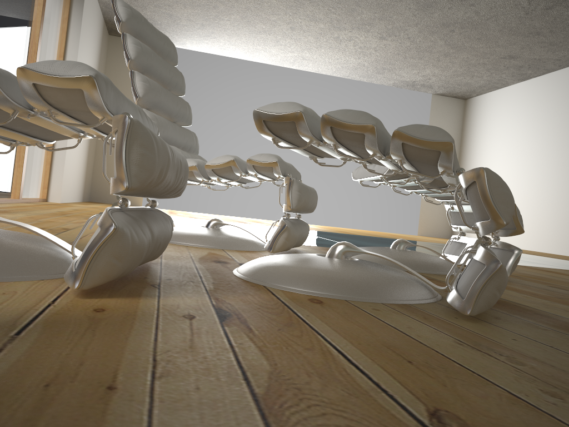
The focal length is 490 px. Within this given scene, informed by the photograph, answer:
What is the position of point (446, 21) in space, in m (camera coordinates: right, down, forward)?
(1.79, -1.96, 5.44)

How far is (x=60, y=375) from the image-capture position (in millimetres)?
458

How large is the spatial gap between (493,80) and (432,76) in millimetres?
894

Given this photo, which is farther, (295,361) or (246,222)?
(246,222)

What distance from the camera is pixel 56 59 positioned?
4.90 metres

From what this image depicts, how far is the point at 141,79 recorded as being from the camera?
1977 mm

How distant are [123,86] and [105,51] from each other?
1.75ft

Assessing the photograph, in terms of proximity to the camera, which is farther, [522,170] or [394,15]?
[522,170]

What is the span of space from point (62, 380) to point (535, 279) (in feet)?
6.90

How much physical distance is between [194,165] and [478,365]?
143 centimetres

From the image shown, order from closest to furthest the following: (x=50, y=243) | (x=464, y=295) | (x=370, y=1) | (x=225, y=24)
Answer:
(x=464, y=295), (x=50, y=243), (x=370, y=1), (x=225, y=24)

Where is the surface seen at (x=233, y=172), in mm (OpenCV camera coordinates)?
(-202, -105, 1935)

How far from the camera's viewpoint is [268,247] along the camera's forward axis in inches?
72.6

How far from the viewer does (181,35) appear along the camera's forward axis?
689cm

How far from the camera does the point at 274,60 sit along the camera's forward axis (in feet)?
24.9

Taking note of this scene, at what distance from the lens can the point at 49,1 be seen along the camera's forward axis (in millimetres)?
4380

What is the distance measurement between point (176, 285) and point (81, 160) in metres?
5.66

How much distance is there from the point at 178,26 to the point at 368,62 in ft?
8.89

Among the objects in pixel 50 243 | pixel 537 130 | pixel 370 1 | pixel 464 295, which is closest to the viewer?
pixel 464 295

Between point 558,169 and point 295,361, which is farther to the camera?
point 558,169

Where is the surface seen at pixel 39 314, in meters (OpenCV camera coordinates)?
(-0.33, 0.16, 0.66)

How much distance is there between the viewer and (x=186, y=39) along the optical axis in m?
7.00

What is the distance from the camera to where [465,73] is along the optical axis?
716 cm
